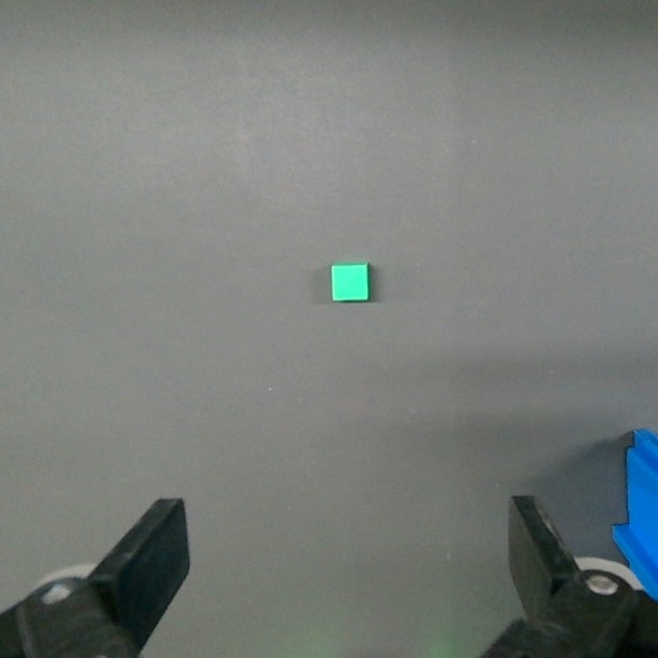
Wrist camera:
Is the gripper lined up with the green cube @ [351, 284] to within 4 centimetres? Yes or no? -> No.
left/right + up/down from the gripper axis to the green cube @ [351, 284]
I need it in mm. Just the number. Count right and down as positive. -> (-26, -68)
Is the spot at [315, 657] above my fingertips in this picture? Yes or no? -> No.
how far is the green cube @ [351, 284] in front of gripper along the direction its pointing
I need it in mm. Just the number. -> 422
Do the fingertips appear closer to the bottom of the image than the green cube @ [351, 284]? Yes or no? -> Yes.
